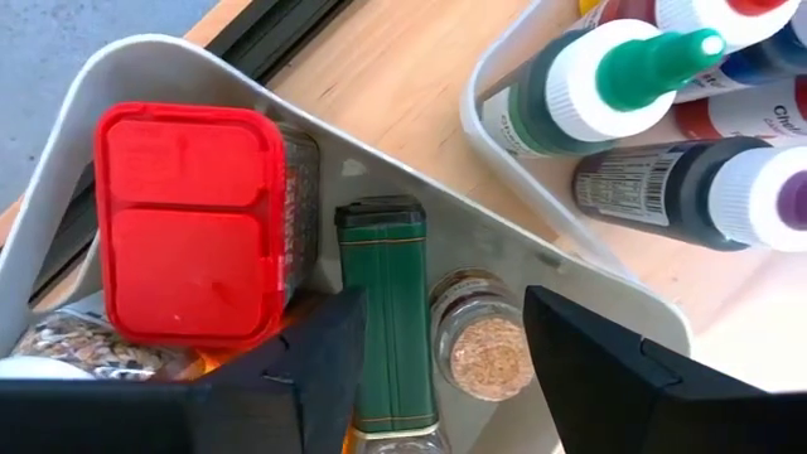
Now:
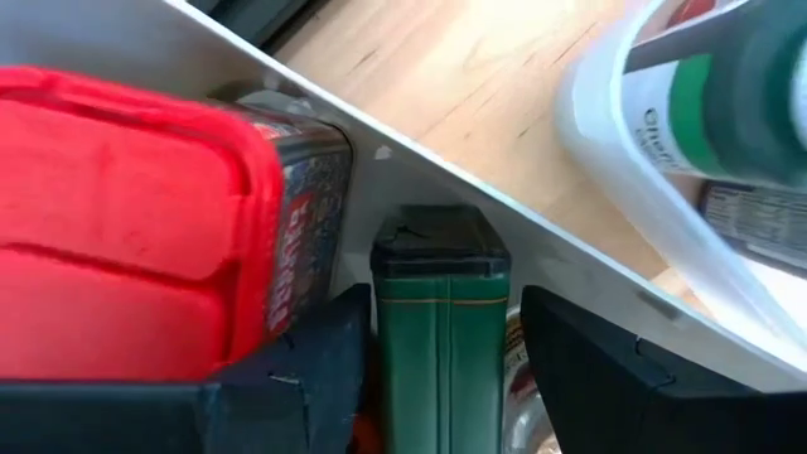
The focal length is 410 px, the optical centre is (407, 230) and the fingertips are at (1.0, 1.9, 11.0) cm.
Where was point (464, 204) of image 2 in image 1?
[405, 194]
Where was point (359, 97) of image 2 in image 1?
[324, 119]
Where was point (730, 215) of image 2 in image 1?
[587, 190]
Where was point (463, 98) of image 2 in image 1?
[397, 119]
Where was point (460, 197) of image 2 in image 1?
[401, 187]
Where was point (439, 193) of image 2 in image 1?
[385, 188]
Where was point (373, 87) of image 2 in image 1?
[334, 111]
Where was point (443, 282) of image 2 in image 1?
[382, 229]
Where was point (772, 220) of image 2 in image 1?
[605, 189]
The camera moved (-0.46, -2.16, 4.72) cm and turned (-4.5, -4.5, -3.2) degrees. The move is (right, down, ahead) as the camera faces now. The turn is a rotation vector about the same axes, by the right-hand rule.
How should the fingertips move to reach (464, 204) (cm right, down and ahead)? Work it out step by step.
In image 1: (405, 194)
Lens distortion: small
With the camera's turn undone = (405, 194) rotated by (4.5, 4.5, 3.2) degrees = (440, 162)
Disparity in y = 162 − 204 = -42 px
Pixels from centre = 162 − 230 = -68 px
Depth = (focal length × move down − pixels from centre × move ahead) ÷ disparity = (410 × (-2.16) − (-68) × 4.72) ÷ (-42) = (-885.6 − (-320.96)) ÷ (-42) = -564.64 ÷ (-42) = 13.4 cm
Right of the camera = (x − centre x) × depth ÷ focal length = (464 − 407) × 13.4 ÷ 410 = 1.9 cm
Down from the camera = (y − centre y) × depth ÷ focal length = (204 − 230) × 13.4 ÷ 410 = -0.8 cm
Offset = (right, down, depth) − fingertips = (1.9, -0.8, 13.4) − (1.0, 1.9, 11.0) = (0.9, -2.7, 2.4) cm
Between the fingers? no
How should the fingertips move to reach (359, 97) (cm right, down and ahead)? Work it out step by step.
In image 1: (324, 119)
Lens distortion: small
With the camera's turn undone = (324, 119) rotated by (4.5, 4.5, 3.2) degrees = (363, 82)
Disparity in y = 82 − 97 = -15 px
Pixels from centre = 82 − 230 = -148 px
Depth = (focal length × move down − pixels from centre × move ahead) ÷ disparity = (410 × (-2.16) − (-148) × 4.72) ÷ (-15) = (-885.6 − (-698.56)) ÷ (-15) = -187.04 ÷ (-15) = 12.5 cm
Right of the camera = (x − centre x) × depth ÷ focal length = (359 − 407) × 12.5 ÷ 410 = -1.5 cm
Down from the camera = (y − centre y) × depth ÷ focal length = (97 − 230) × 12.5 ÷ 410 = -4.1 cm
Offset = (right, down, depth) − fingertips = (-1.5, -4.1, 12.5) − (1.0, 1.9, 11.0) = (-2.5, -6.0, 1.5) cm
Between the fingers? no
